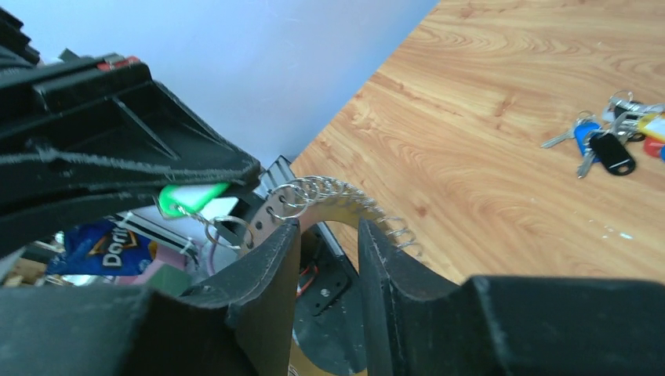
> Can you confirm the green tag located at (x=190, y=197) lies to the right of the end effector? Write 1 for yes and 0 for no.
0
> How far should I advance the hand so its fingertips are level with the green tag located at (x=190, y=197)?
1.1cm
